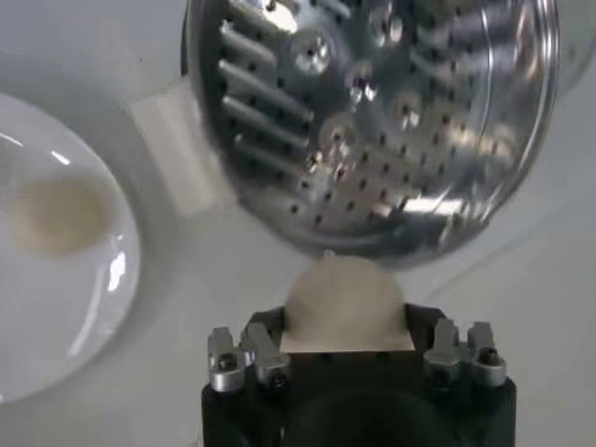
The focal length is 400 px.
Question: Is it the spot at 391,68 or the spot at 103,253 that's closer to the camera?
Answer: the spot at 391,68

Question: Is it the spot at 403,23 or the spot at 9,47 that's closer to the camera?
Answer: the spot at 403,23

Question: Is it the spot at 56,22 or the spot at 421,117 that's closer to the camera?
Answer: the spot at 421,117

